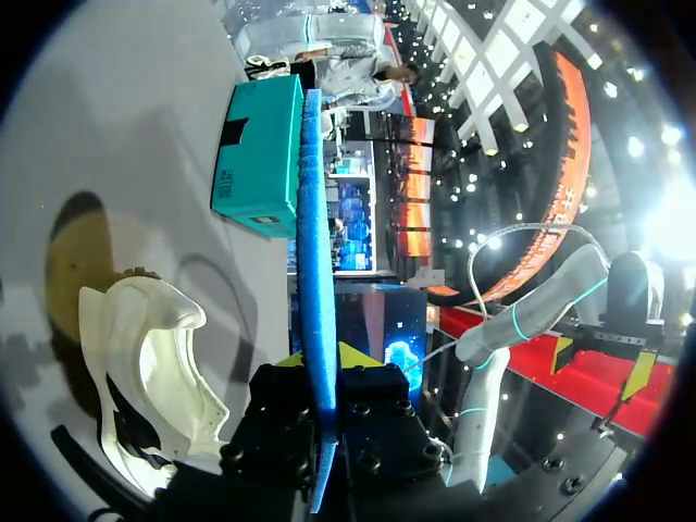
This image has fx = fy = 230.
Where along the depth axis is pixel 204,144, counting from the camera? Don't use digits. one foot
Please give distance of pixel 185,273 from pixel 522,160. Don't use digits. sixteen feet
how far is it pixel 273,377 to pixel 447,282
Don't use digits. twenty-one feet
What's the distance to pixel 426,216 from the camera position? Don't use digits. nineteen feet
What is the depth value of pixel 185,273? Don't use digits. one foot
